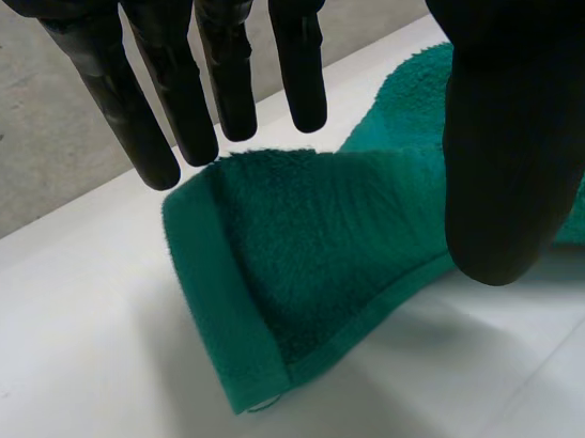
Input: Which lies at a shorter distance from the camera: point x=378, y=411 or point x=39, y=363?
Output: Point x=378, y=411.
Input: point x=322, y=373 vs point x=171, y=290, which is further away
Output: Point x=171, y=290.
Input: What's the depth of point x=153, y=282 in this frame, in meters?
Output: 0.354 m.
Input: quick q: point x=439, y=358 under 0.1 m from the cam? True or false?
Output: False.
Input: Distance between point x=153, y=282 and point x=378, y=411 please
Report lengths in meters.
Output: 0.216 m.
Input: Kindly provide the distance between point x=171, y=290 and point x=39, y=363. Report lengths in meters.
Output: 0.107 m.
